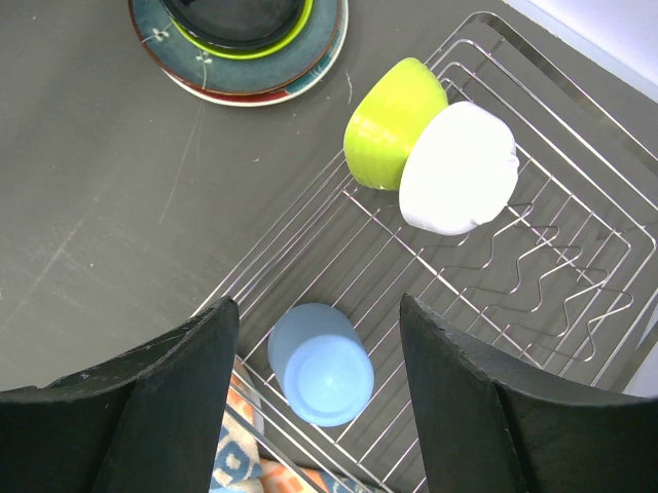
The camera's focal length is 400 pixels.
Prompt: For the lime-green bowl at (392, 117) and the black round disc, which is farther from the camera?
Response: black round disc

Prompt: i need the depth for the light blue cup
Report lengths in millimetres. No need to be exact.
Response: 264

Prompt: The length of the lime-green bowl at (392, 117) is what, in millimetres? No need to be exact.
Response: 105

